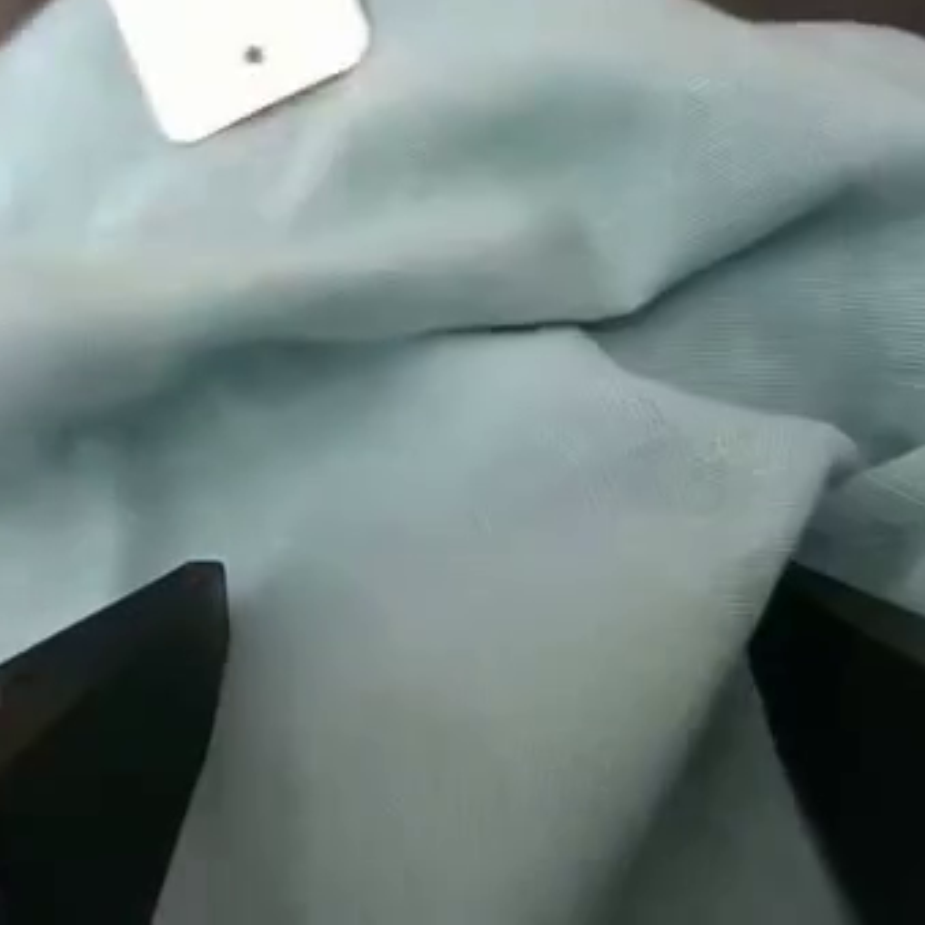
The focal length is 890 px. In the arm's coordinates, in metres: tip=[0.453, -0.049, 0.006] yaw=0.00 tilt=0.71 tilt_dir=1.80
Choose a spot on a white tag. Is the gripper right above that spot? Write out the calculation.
White tag: at (241, 39)
Spot straight below the gripper: (493, 596)
Offset right in the picture ≈ -0.037 m
Offset up in the picture ≈ 0.091 m
Picture right, in the arm's axes = (cos(yaw), sin(yaw)) = (cos(0.00), sin(0.00)) = (1.000, 0.000)
Picture up, in the arm's axes = (-sin(yaw), cos(yaw)) = (0.000, 1.000)
Move = offset right × picture right + offset up × picture up = -0.037 × (1.000, 0.000) + 0.091 × (0.000, 1.000) = (-0.037, 0.091) m
New position = tip + move = (0.453, -0.049) + (-0.037, 0.091) = (0.416, 0.042) m
Distance to move = √((-0.037)² + 0.091²) = 0.098 m
Lined up (within 0.02 m)? 0.098 ≥ 0.02, so no
